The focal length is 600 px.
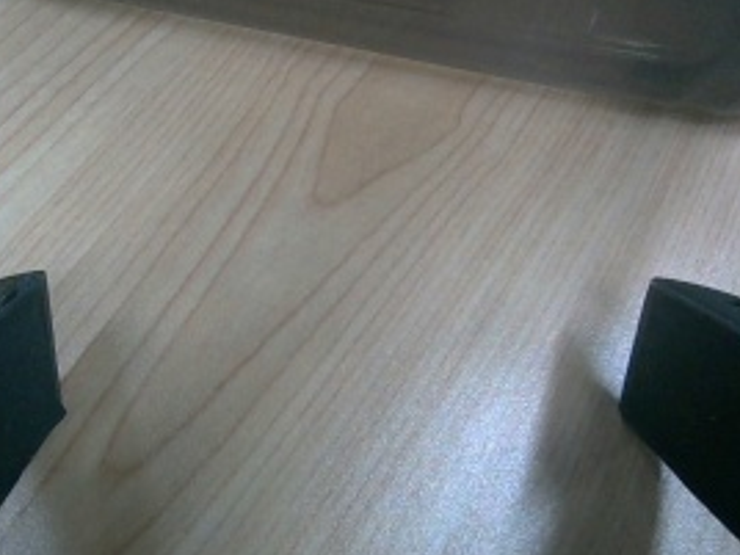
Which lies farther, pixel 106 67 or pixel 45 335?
pixel 106 67

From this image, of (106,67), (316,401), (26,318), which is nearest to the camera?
(26,318)

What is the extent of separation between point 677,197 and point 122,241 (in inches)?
4.13

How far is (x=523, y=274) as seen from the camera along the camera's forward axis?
111 mm

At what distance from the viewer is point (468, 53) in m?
0.133

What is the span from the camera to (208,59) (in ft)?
0.408

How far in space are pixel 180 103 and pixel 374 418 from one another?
0.241 ft

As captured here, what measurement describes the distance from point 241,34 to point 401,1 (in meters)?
0.037

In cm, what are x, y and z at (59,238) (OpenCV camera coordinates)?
(-5.6, -0.7, 10.2)

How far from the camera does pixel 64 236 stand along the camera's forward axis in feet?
0.336

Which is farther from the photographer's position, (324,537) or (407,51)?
(407,51)

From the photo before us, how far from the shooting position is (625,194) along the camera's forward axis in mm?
122

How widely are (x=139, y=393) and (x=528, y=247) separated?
7.3 centimetres

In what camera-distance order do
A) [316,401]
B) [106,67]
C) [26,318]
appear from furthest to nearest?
[106,67] → [316,401] → [26,318]

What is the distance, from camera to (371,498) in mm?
91

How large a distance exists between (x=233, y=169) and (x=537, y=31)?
0.245ft

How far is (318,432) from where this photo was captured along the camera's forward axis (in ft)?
0.309

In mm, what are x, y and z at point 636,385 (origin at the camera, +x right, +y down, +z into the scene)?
(37, 15, 91)

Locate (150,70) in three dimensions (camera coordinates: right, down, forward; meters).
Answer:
(-0.046, -0.044, 0.121)

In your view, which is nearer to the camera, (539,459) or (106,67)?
(539,459)

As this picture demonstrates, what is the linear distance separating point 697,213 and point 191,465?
103 mm

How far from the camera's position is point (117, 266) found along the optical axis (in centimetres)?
10.1

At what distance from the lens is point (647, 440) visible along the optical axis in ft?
0.318
